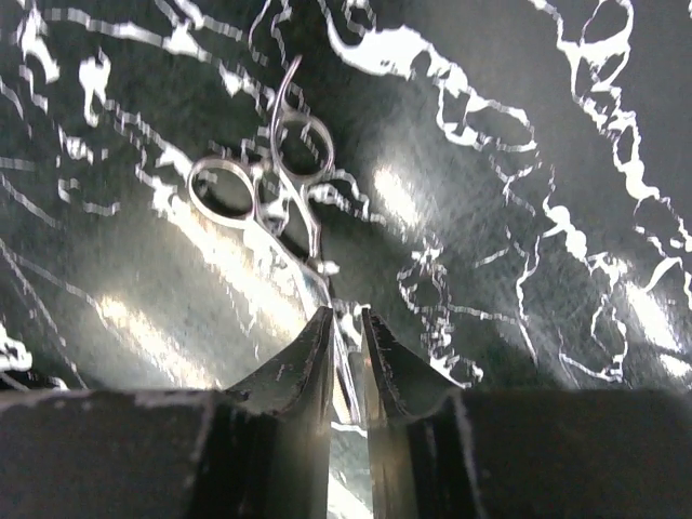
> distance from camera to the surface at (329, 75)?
15.1 cm
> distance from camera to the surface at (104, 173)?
16.1 cm
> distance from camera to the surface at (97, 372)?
19.9 cm
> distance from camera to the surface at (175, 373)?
20.2 cm
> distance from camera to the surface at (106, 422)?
3.2 cm
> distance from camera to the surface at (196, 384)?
20.6 cm
